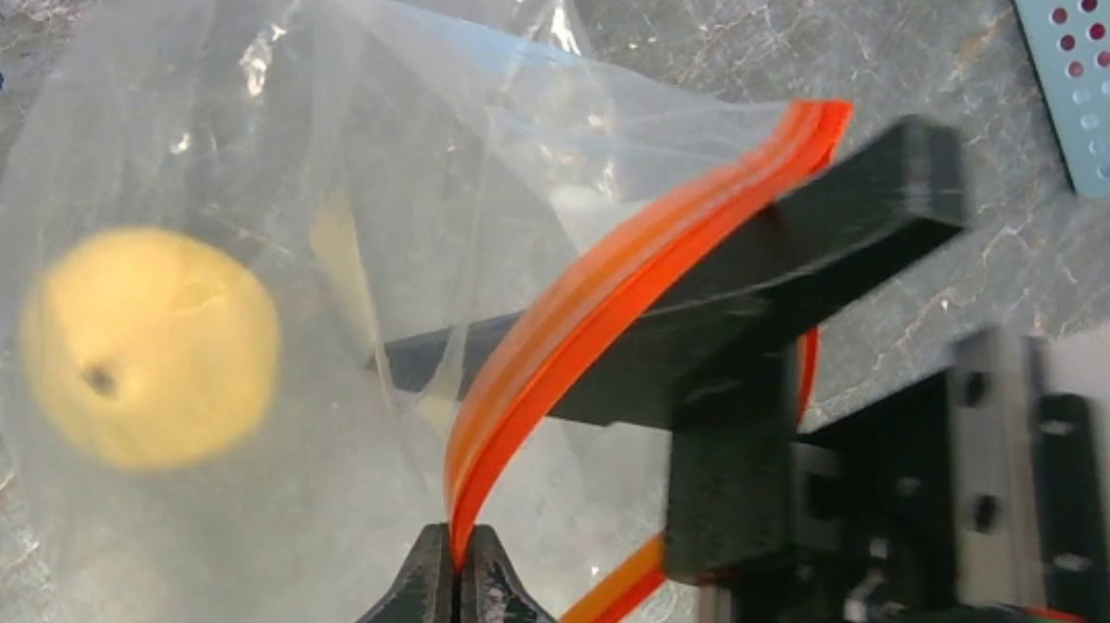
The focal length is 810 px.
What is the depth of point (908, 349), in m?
0.440
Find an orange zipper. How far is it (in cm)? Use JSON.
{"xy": [624, 250], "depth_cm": 12.9}
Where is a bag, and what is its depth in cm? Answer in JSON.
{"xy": [209, 147], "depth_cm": 32.0}
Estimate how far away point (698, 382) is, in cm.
17.8
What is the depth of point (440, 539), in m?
0.131
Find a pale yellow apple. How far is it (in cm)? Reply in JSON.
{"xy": [151, 345], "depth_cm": 31.9}
